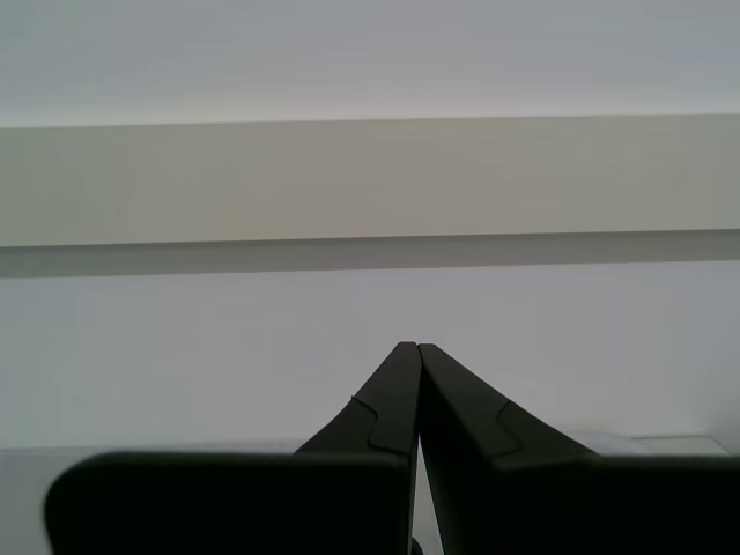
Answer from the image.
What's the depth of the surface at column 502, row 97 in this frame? ~0.400 metres.
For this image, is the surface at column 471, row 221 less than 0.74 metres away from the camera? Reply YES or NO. YES.
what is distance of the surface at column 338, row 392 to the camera ~0.533 metres.
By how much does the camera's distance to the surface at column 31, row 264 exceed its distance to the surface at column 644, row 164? ~0.061 metres.
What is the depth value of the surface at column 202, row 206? ~0.396 metres.
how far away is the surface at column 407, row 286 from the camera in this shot ~0.483 metres.
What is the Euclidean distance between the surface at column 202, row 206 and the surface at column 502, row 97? ~0.283 metres.
